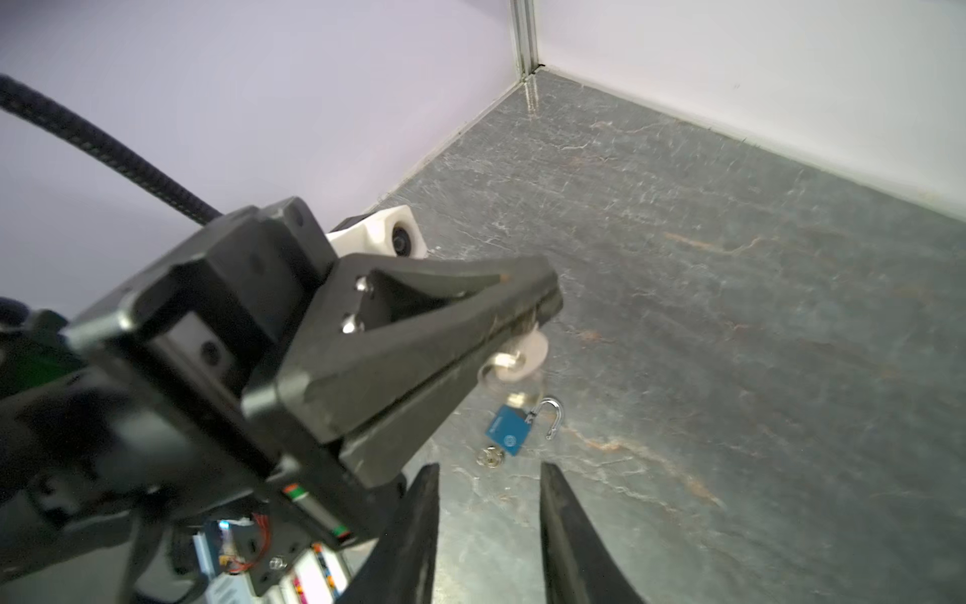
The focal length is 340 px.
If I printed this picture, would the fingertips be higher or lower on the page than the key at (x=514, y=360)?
lower
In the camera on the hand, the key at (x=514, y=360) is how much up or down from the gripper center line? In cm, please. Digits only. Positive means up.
2.2
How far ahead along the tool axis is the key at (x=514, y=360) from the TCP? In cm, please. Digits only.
2.3
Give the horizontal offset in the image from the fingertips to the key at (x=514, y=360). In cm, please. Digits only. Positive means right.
1.0
